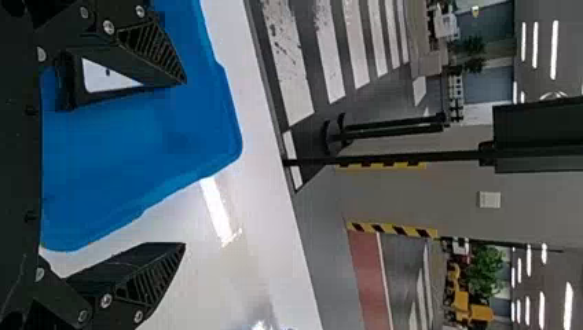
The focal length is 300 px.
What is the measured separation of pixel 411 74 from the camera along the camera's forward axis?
605.0 centimetres

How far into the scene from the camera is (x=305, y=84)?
7.486 ft

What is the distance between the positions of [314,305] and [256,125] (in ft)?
1.481

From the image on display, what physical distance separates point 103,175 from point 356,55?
3349 millimetres

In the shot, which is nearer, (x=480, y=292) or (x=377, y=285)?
(x=377, y=285)

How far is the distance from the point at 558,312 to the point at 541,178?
21.055 feet

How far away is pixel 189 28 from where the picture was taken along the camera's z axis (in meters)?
0.349

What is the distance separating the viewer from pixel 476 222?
87.54 inches

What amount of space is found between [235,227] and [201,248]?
73 millimetres

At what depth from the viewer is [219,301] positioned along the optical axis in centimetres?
45.2

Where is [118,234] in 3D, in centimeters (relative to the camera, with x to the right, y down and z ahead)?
(-19.3, 7.9, 33.0)

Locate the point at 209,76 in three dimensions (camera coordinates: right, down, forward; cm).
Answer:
(-10.0, -10.7, 36.2)

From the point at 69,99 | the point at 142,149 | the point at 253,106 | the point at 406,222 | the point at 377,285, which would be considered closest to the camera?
the point at 69,99

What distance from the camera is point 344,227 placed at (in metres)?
2.823

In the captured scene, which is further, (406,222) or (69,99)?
(406,222)

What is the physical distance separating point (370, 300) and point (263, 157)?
3455 millimetres

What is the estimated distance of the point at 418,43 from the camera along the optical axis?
6384 mm

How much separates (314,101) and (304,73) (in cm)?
23.7

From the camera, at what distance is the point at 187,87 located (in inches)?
14.81

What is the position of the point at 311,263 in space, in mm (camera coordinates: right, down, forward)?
(149, 759, 2266)

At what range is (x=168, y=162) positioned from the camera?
0.352 metres

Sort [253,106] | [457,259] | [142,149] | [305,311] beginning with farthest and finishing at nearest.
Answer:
[457,259] → [305,311] → [253,106] → [142,149]

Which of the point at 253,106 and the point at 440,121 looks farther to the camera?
the point at 440,121
